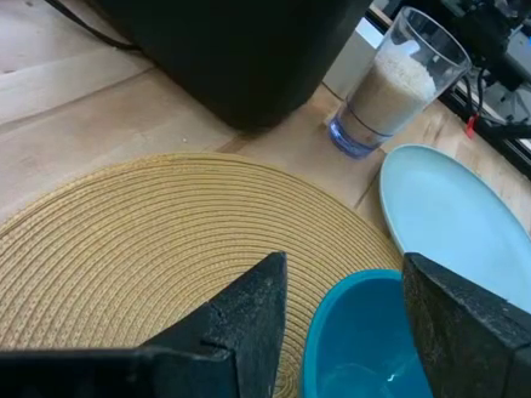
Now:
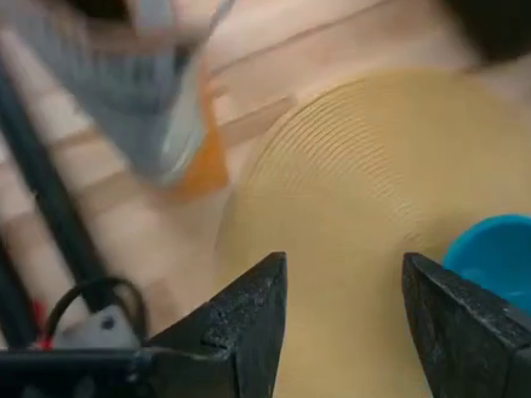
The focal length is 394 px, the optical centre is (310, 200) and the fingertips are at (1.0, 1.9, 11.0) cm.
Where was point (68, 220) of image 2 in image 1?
out of view
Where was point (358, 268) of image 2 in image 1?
out of view
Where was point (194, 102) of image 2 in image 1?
out of view
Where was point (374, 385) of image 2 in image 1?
out of view
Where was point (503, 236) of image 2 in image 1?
[354, 299]
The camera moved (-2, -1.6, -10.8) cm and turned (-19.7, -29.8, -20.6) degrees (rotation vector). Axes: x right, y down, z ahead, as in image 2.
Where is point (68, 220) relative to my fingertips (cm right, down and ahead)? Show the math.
In image 1: out of view, so can't triangulate
Estimated depth ≈ 29.4 cm
Right of the camera = (x - centre x) · depth / focal length = (68 - 310) · 29.4 / 394 = -18.1 cm
Down from the camera = (y - centre y) · depth / focal length = (220 - 200) · 29.4 / 394 = 1.5 cm
Offset = (right, down, depth) - fingertips = (-18.1, 1.5, 29.4) - (1.0, 1.9, 11.0) = (-19.1, -0.4, 18.4) cm
Between the fingers? no
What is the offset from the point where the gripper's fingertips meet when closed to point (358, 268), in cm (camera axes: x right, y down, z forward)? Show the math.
In image 1: out of view, so can't triangulate
Estimated depth ≈ 34.5 cm
Right of the camera = (x - centre x) · depth / focal length = (358 - 310) · 34.5 / 394 = 4.2 cm
Down from the camera = (y - centre y) · depth / focal length = (268 - 200) · 34.5 / 394 = 6.0 cm
Offset = (right, down, depth) - fingertips = (4.2, 6.0, 34.5) - (1.0, 1.9, 11.0) = (3.2, 4.1, 23.5) cm
Between the fingers? no
